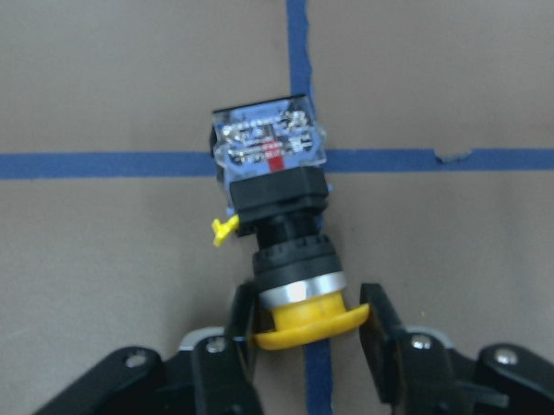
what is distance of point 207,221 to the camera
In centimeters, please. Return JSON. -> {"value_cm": 16.2}
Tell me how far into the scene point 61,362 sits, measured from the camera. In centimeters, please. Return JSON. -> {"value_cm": 14.6}
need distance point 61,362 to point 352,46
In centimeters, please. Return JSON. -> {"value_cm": 16.7}
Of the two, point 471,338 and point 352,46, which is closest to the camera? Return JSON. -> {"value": "point 471,338"}
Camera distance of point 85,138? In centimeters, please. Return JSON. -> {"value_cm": 16.5}
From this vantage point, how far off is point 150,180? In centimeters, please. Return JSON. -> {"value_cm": 16.4}
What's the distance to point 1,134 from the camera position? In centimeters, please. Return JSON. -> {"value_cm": 16.2}
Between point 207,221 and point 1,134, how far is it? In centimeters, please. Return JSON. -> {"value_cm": 8.4}
